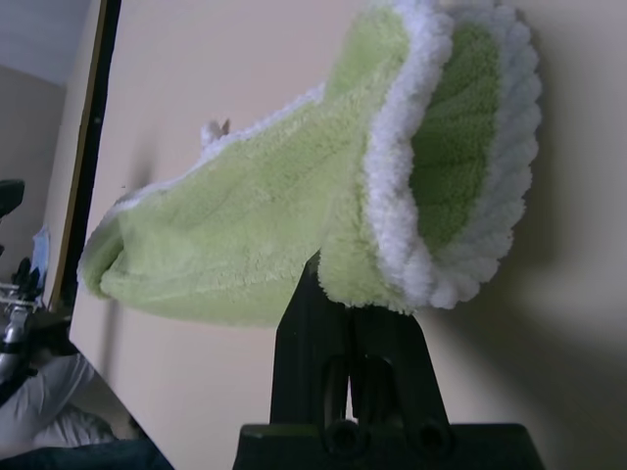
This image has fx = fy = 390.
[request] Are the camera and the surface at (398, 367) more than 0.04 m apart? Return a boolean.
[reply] True
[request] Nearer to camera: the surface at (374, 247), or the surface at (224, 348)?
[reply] The surface at (374, 247).
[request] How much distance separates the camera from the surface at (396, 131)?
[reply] Around 0.086 m.
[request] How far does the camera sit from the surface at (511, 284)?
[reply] Around 0.130 m.
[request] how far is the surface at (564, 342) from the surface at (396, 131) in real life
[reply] Around 0.088 m.
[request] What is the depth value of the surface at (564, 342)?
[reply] Around 0.118 m.
